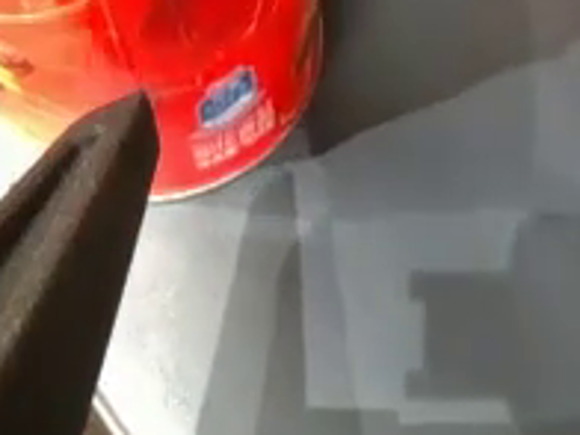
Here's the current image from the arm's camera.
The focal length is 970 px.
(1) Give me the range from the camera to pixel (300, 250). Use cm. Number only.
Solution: 19.7
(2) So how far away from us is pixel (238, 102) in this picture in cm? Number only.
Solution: 15.7
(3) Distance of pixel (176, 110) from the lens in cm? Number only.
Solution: 15.0
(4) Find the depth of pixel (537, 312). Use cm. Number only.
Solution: 19.6
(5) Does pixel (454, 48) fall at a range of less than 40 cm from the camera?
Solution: Yes
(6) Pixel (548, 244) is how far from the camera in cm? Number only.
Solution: 20.0
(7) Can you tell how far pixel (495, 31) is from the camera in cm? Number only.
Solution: 21.3
